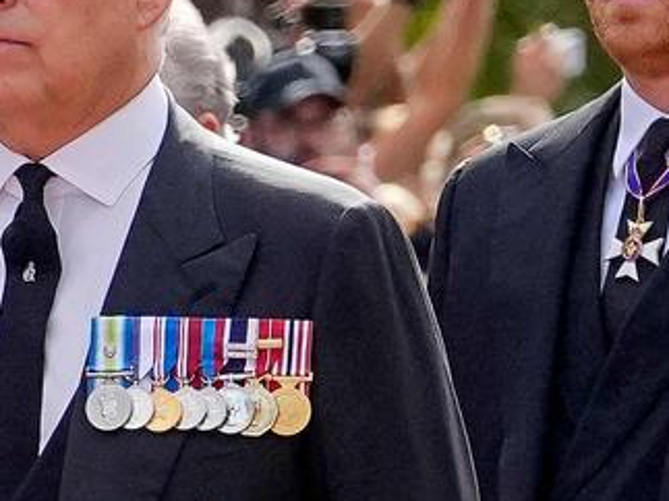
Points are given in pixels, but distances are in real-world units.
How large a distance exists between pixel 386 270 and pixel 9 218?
0.51m

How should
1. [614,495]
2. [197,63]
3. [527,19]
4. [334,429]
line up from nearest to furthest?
1. [334,429]
2. [614,495]
3. [197,63]
4. [527,19]

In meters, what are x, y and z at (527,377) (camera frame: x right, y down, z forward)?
(0.28, 0.18, 9.74)

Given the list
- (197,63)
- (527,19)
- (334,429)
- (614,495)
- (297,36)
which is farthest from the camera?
(527,19)

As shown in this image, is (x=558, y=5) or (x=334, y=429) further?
(x=558, y=5)

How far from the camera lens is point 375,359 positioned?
7.83 meters

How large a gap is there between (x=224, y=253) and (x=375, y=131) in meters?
10.3

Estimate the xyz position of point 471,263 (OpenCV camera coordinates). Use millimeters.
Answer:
(206, 20, 10178)

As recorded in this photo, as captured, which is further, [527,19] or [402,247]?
[527,19]

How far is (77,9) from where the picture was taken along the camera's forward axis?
7.79 meters

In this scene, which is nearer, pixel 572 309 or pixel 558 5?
pixel 572 309

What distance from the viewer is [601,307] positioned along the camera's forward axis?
9825 millimetres

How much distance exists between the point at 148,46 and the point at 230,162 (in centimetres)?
20

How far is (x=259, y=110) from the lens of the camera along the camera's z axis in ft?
50.7

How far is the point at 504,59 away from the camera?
123 feet

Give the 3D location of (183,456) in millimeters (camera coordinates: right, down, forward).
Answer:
(-174, 237, 7760)

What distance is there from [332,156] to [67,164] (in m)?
7.51

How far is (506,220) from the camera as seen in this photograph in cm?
1012

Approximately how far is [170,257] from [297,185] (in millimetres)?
217

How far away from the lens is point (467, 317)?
10092 millimetres

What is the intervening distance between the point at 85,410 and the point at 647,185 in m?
2.34

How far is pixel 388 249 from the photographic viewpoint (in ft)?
26.0

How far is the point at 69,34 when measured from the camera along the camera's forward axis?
306 inches
